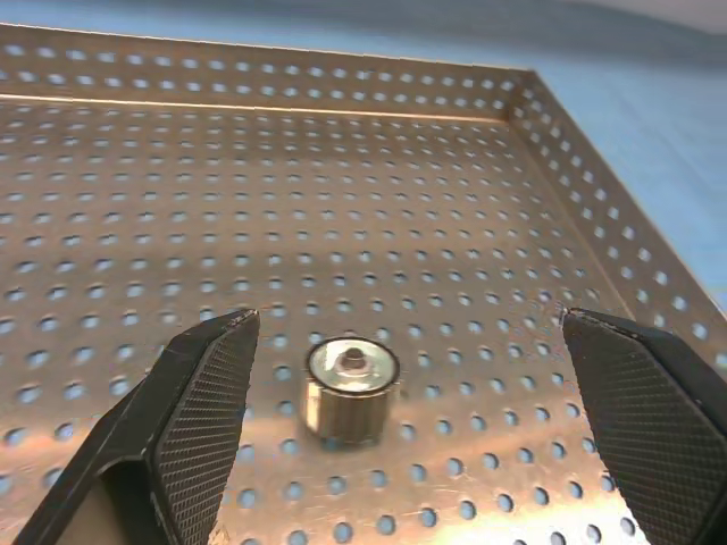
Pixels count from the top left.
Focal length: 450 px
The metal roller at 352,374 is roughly 3.3 cm across.
